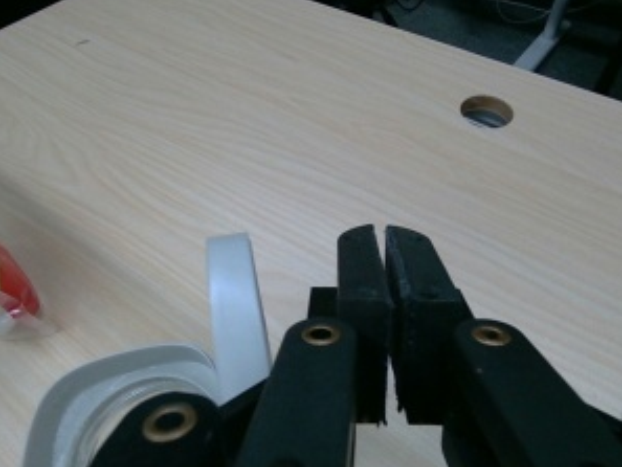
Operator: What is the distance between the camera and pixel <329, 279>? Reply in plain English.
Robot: 32cm or so.
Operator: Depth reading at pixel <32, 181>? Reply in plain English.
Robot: It's about 41cm away.
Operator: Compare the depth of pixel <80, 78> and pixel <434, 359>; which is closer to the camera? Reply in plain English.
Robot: Going with pixel <434, 359>.
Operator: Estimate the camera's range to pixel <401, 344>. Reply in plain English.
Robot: Close to 8cm.
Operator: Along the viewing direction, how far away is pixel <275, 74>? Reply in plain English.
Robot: The depth is 48cm.
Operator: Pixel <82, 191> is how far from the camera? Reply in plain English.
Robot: 40cm from the camera.
